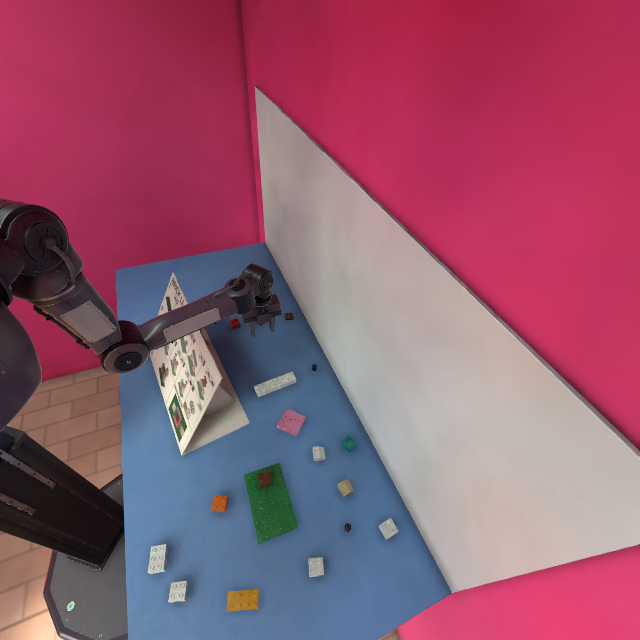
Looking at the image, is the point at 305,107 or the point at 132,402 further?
the point at 132,402

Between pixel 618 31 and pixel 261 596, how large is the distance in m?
0.991

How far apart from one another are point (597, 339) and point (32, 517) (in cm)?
114.0

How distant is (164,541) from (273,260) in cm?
107.0

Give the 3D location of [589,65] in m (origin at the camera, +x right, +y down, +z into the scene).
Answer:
(0.230, -0.217, 0.286)

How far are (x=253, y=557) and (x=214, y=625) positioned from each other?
0.424ft

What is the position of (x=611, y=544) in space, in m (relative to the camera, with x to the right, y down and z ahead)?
(0.317, 0.244, 0.366)

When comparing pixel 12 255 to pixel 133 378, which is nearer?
pixel 12 255

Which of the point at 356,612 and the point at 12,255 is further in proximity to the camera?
the point at 356,612

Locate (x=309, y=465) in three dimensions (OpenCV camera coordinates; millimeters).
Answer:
(-28, 389, 899)

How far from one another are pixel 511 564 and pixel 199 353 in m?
0.744

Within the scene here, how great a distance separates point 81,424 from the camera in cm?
166.9

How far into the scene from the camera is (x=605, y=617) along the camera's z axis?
407mm

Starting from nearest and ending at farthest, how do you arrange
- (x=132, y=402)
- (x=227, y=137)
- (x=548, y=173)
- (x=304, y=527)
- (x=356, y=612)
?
(x=548, y=173)
(x=356, y=612)
(x=304, y=527)
(x=132, y=402)
(x=227, y=137)

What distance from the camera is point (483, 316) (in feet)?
1.487

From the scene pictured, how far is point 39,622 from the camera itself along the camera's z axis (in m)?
1.179

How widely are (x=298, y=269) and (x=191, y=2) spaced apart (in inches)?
34.54

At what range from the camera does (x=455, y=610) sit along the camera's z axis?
2.504ft

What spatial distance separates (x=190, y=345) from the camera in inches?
34.82

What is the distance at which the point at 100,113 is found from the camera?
113.7 centimetres

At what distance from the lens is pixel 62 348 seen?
1720 millimetres

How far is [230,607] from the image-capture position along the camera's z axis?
2.262 feet

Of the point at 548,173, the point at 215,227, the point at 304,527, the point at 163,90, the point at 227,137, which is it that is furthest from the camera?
the point at 215,227
